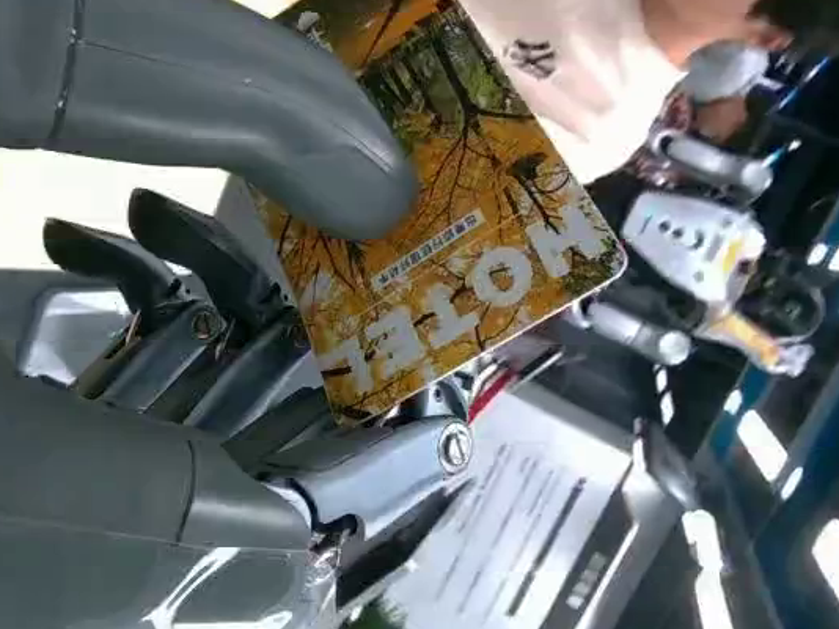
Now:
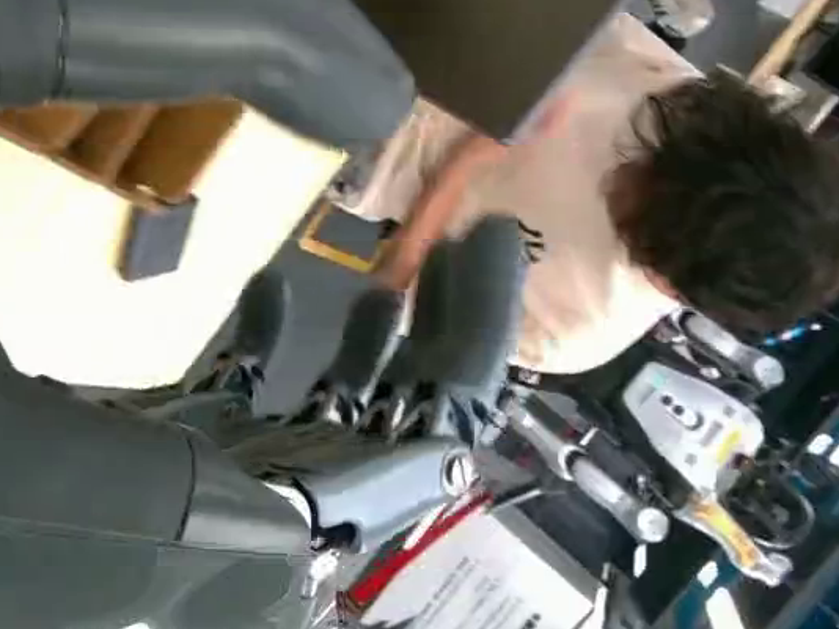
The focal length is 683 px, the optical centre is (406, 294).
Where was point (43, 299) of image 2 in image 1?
[41, 176]
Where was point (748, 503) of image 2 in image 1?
[761, 307]
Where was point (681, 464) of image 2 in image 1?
[690, 283]
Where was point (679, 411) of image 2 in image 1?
[678, 234]
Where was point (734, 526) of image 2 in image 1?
[751, 330]
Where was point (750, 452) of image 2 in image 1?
[753, 257]
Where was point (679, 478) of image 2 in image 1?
[691, 297]
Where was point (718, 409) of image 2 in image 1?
[716, 223]
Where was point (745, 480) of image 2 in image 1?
[754, 284]
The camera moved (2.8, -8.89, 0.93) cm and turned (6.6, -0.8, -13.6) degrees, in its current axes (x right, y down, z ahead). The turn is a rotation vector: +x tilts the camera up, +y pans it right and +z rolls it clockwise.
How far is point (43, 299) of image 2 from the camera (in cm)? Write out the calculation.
In image 1: (41, 176)
Lens distortion: small
Corrected for the turn = (41, 176) rotated by (-6.6, 0.8, 13.6) degrees = (88, 177)
Disparity in y = 177 − 299 = -122 px
Pixels from centre = 177 − 294 = -117 px
Depth = (focal length × move down − pixels from centre × move ahead) / disparity = (683 × (-8.89) − (-117) × 0.93) / (-122) = (-6071.87 − (-108.81)) / (-122) = -5963.06 / (-122) = 48.9 cm
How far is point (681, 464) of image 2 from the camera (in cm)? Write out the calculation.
In image 1: (690, 283)
Lens distortion: small
Corrected for the turn = (690, 283) rotated by (-6.6, 0.8, 13.6) degrees = (689, 431)
Disparity in y = 431 − 464 = -33 px
Pixels from centre = 431 − 294 = 137 px
Depth = (focal length × move down − pixels from centre × move ahead) / disparity = (683 × (-8.89) − 137 × 0.93) / (-33) = (-6071.87 − 127.41) / (-33) = -6199.28 / (-33) = 187.9 cm
